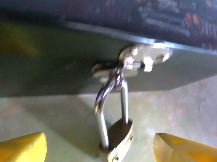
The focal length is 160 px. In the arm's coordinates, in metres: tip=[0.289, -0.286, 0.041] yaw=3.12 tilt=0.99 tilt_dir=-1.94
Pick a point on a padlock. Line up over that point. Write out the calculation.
Padlock: at (117, 141)
Where the gripper would land: (99, 131)
Gap right in the image ≈ 0.014 m
Gap up in the image ≈ -0.005 m
Image right, in the arm's axes = (cos(yaw), sin(yaw)) = (cos(3.12), sin(3.12)) = (-1.000, 0.022)
Image up, in the arm's axes = (-sin(yaw), cos(yaw)) = (-0.022, -1.000)
Move = gap right · image right + gap up · image up = 0.014 · (-1.000, 0.022) + (-0.005) · (-0.022, -1.000) = (-0.014, 0.005) m
Target = tip + move = (0.289, -0.286) + (-0.014, 0.005) = (0.275, -0.281) m
Length of the move = √((-0.014)² + 0.005²) = 0.015 m
Lined up to begin with (within 0.02 m)? 0.015 < 0.02, so yes
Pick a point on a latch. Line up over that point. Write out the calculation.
Latch: at (138, 58)
Where the gripper would land: (99, 131)
Gap right in the image ≈ -0.008 m, after correcting for the viewing angle (in raw pixels, the point is right of the landing spot)
Gap up in the image ≈ 0.023 m
Image right, in the arm's axes = (cos(yaw), sin(yaw)) = (cos(3.12), sin(3.12)) = (-1.000, 0.022)
Image up, in the arm's axes = (-sin(yaw), cos(yaw)) = (-0.022, -1.000)
Move = gap right · image right + gap up · image up = -0.008 · (-1.000, 0.022) + 0.023 · (-0.022, -1.000) = (0.007, -0.023) m
Target = tip + move = (0.289, -0.286) + (0.007, -0.023) = (0.296, -0.309) m
Length of the move = √(0.007² + (-0.023)²) = 0.024 m
Lined up to begin with (within 0.02 m)? 0.024 ≥ 0.02, so no
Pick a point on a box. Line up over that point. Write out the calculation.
Box: at (29, 65)
Where the gripper would land: (99, 131)
Gap right in the image ≈ -0.045 m
Gap up in the image ≈ 0.019 m
Image right, in the arm's axes = (cos(yaw), sin(yaw)) = (cos(3.12), sin(3.12)) = (-1.000, 0.022)
Image up, in the arm's axes = (-sin(yaw), cos(yaw)) = (-0.022, -1.000)
Move = gap right · image right + gap up · image up = -0.045 · (-1.000, 0.022) + 0.019 · (-0.022, -1.000) = (0.045, -0.020) m
Target = tip + move = (0.289, -0.286) + (0.045, -0.020) = (0.334, -0.306) m
Length of the move = √(0.045² + (-0.020)²) = 0.049 m
Lined up to begin with (within 0.02 m)? 0.049 ≥ 0.02, so no
